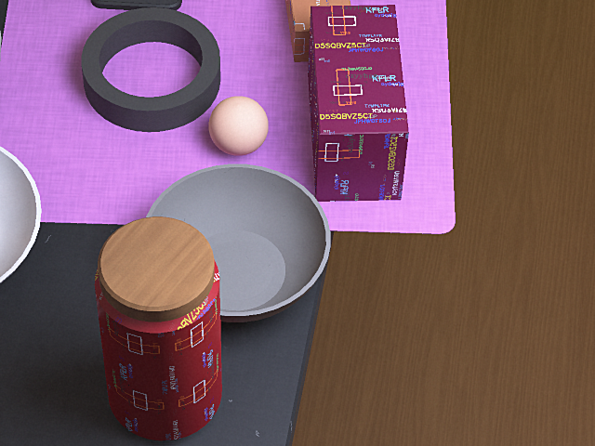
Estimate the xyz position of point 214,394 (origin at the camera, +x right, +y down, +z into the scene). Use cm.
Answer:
(-5.3, 10.9, 111.0)

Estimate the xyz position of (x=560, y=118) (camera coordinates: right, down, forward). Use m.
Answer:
(0.321, -0.128, 2.141)

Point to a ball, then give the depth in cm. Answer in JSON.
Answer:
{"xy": [238, 125], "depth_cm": 123.3}

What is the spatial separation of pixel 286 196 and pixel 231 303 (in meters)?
0.085

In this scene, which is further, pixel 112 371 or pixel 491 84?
pixel 491 84

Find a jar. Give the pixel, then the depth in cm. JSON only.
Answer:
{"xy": [160, 327], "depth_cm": 101.6}

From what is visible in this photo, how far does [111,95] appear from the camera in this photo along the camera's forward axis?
1265mm

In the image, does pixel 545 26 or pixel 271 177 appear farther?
pixel 545 26

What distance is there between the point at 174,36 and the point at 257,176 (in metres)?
0.169

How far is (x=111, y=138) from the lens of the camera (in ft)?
4.173

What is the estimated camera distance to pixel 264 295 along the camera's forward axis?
1.187m

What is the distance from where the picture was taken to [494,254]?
201.6 cm

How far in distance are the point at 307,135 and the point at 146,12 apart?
0.515 feet

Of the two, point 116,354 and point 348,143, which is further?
point 348,143

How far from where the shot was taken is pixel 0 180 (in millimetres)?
1223

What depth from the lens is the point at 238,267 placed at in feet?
3.941

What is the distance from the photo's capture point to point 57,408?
113.6 cm

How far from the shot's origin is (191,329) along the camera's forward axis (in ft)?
3.364

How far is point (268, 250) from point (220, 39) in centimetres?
20.4
